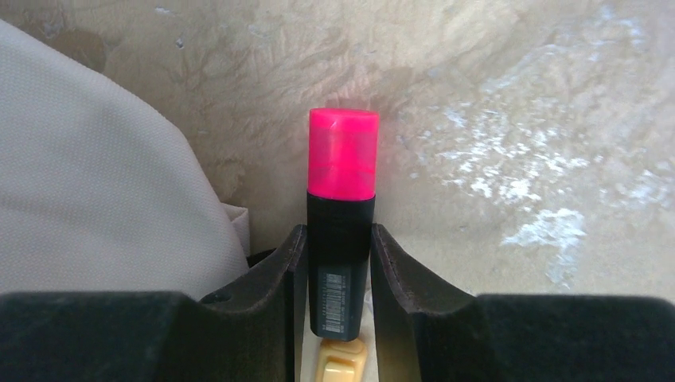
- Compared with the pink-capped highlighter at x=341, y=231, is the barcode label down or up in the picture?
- down
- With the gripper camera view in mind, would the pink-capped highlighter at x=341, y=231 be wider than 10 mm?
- yep
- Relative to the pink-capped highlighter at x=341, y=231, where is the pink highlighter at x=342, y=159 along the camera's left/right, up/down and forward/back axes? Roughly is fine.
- right 1 mm; up 27 mm; back 10 mm
